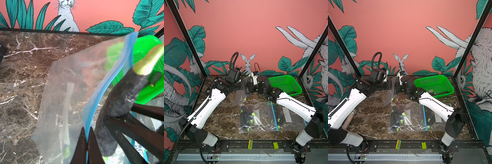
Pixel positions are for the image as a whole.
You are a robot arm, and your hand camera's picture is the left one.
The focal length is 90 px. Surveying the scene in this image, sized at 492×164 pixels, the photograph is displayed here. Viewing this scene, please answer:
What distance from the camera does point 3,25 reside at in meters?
0.44

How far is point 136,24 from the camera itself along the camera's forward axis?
549 millimetres

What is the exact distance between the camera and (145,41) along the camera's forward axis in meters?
0.48

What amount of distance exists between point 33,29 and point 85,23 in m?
0.26

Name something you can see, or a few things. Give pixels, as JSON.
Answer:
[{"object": "clear zip-top bag", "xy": [72, 85]}, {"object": "eggplant", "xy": [121, 96]}]

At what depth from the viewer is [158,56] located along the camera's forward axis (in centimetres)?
7.4

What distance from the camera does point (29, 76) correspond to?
389mm

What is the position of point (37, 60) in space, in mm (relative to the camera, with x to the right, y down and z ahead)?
(-193, -89, 413)

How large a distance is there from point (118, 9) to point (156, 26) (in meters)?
0.35

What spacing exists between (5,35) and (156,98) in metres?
0.80

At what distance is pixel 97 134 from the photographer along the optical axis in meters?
0.11

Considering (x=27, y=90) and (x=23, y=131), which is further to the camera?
(x=27, y=90)

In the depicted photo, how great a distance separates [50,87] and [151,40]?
22.63 inches

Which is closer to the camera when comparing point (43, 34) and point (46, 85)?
point (46, 85)

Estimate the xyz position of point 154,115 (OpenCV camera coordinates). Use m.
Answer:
(0.076, 0.033, 0.093)

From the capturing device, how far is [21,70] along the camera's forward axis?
38.9 cm

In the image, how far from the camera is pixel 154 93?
0.38 metres

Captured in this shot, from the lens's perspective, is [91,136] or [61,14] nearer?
[91,136]
